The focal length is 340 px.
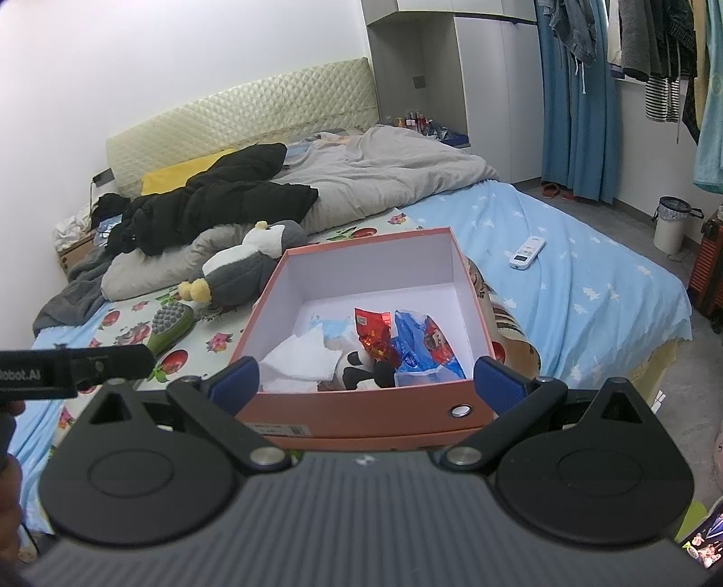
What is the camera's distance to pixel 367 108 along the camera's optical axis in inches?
79.00

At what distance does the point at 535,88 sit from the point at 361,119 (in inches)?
49.71

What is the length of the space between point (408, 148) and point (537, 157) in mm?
1503

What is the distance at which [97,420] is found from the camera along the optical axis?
0.062 metres

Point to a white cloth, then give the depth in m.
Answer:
[298,361], 0.457 m

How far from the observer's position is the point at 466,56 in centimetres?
161.5

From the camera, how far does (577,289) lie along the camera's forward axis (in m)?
0.525

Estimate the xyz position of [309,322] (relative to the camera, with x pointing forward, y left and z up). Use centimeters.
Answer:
(60.3, 10.5, -7.5)

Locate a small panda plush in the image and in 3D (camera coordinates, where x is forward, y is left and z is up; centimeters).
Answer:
[361, 368], at (42.2, 0.7, -11.2)

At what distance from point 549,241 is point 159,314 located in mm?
887

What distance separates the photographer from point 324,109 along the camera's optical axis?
192.8cm

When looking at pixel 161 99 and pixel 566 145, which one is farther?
pixel 566 145

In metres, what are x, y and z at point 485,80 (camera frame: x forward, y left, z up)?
(1.728, -0.735, 1.248)

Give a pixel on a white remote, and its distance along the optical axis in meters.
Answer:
(526, 253), 0.645 meters

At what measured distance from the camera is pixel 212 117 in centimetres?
174.6

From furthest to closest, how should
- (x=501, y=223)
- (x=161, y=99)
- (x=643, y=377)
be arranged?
(x=161, y=99), (x=501, y=223), (x=643, y=377)

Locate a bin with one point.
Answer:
(673,223)

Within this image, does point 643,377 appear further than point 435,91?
No

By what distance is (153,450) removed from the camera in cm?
5.4

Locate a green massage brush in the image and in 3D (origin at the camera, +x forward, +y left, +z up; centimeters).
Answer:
(169, 323), at (61.4, 41.4, -8.8)

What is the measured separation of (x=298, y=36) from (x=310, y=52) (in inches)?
5.64

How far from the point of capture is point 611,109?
58.58 inches

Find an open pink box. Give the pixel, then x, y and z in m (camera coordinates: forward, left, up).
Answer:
(361, 413), at (0.324, 0.005, -0.135)
